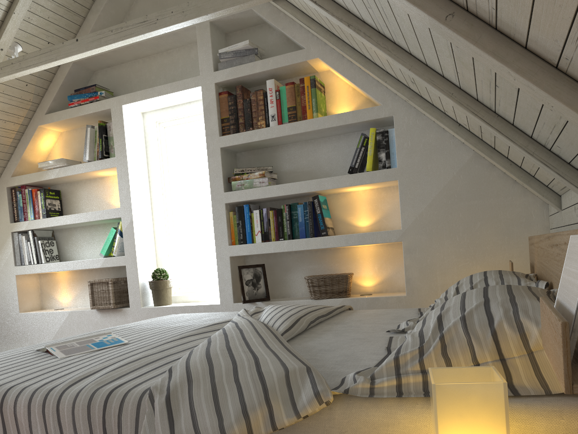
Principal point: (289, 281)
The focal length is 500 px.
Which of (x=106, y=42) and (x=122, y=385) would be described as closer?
(x=122, y=385)

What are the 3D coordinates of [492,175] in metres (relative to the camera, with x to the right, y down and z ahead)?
(0.99, -0.52, 2.42)

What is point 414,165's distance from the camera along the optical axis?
256 centimetres

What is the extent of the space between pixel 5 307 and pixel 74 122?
149 cm

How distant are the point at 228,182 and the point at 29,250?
1.72 metres

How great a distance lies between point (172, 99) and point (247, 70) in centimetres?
60

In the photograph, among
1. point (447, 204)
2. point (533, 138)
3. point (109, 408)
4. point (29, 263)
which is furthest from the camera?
point (29, 263)

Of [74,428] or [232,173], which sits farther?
[232,173]

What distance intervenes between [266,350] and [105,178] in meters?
2.92

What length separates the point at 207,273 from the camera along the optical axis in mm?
3496

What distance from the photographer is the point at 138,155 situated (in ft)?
11.0

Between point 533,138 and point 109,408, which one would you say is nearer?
point 109,408

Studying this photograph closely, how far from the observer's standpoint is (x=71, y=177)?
3.50 m

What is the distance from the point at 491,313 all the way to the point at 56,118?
3443mm

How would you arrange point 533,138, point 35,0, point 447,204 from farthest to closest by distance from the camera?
point 35,0 > point 447,204 > point 533,138

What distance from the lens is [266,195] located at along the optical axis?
288cm

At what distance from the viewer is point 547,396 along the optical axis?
0.79 meters

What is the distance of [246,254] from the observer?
2.96 meters

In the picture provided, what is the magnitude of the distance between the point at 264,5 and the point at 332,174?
1.02 m

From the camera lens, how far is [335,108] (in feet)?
9.51

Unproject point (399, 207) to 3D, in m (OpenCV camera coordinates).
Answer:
(0.62, -0.42, 2.80)

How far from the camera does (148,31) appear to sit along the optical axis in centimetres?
248

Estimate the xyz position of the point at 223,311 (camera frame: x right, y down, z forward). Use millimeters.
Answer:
(-400, 181, 3049)
